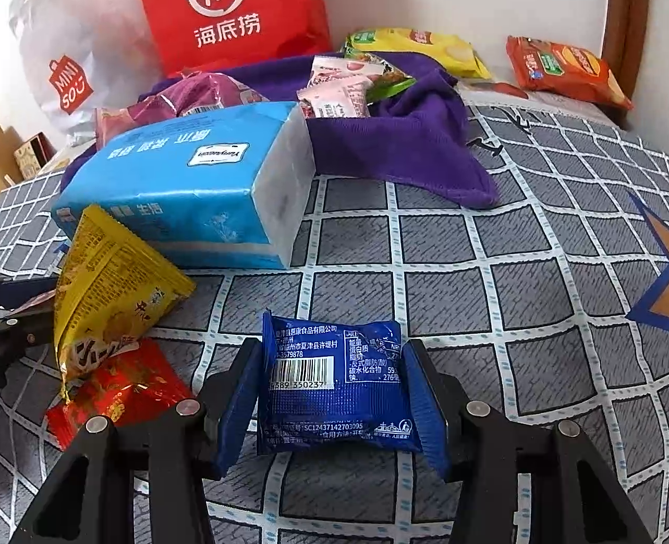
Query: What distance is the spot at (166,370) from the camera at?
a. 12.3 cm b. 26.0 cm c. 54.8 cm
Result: a.
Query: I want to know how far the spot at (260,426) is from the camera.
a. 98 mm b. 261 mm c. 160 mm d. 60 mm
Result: a.
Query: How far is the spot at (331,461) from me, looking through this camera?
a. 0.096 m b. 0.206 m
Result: a.
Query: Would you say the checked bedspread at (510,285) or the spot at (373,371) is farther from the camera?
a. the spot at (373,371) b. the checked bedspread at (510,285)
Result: b.
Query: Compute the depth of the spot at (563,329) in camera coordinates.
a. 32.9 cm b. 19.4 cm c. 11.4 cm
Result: c.
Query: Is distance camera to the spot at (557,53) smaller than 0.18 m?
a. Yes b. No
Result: b.
